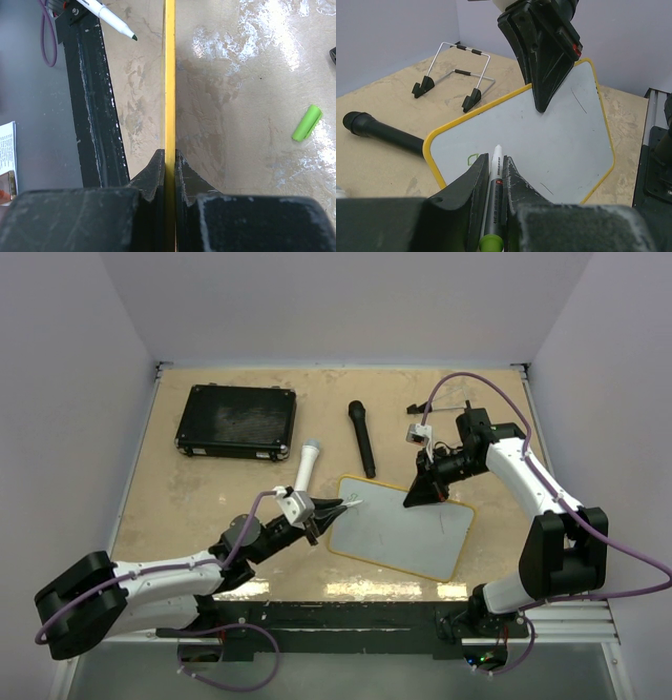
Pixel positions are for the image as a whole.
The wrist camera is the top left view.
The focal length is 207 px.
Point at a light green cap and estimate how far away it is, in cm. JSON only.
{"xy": [306, 123], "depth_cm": 22.3}
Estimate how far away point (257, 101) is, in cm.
25.8
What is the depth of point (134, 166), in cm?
34.9
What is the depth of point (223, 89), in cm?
28.0
